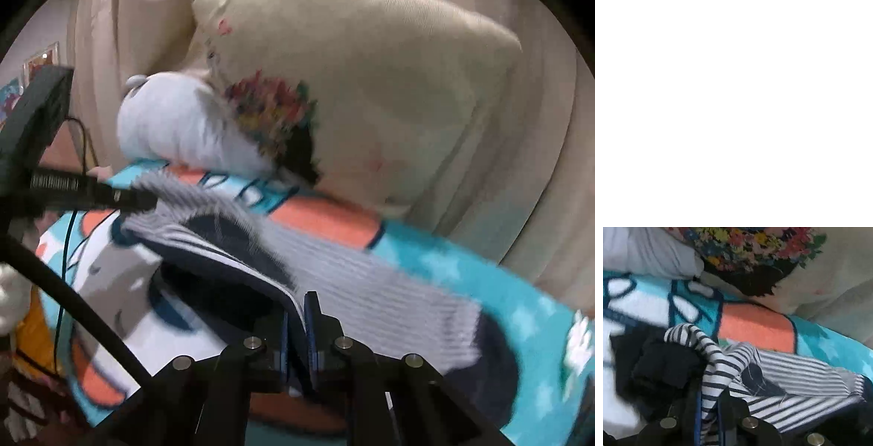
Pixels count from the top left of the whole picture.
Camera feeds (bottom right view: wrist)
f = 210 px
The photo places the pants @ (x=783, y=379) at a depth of 24.0 cm.
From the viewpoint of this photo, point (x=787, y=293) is 27.4 cm away.
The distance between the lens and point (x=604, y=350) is 18.2 cm.
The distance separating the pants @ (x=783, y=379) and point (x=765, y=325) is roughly 10.2 cm.
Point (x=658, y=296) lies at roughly 24.7 cm from the camera.
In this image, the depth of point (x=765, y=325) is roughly 31.5 cm.
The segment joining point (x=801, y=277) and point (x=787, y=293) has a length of 4.2 cm.
